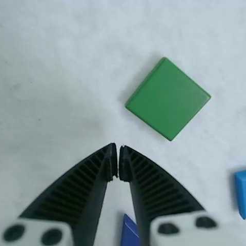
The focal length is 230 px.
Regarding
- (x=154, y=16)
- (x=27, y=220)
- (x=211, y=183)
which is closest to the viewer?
(x=27, y=220)

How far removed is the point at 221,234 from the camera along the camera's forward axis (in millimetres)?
73

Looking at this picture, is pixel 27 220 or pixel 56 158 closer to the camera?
pixel 27 220

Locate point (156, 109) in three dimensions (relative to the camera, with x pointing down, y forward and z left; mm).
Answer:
(-8, 137, -20)

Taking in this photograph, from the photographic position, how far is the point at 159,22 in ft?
0.43

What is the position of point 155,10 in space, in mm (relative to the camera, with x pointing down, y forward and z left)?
(-63, 130, -18)

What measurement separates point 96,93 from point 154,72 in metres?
0.04

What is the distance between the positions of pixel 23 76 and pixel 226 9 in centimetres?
12.4

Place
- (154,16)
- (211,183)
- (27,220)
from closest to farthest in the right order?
(27,220)
(154,16)
(211,183)

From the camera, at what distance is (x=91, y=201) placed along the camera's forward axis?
9.6 centimetres

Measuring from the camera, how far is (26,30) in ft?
0.44

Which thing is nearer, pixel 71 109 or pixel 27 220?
pixel 27 220

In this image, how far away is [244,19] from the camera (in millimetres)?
129

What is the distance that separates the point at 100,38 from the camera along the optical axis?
13.5 centimetres

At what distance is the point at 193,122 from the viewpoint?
0.487 ft

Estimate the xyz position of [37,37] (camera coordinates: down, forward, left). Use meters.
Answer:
(-0.049, 0.135, 0.049)

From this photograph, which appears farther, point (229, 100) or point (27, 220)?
point (229, 100)

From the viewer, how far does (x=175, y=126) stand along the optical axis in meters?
0.14

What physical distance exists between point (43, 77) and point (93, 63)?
32mm

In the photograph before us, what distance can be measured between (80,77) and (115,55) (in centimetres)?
2.5

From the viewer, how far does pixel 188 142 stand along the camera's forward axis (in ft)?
0.50

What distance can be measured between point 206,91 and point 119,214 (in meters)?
0.11
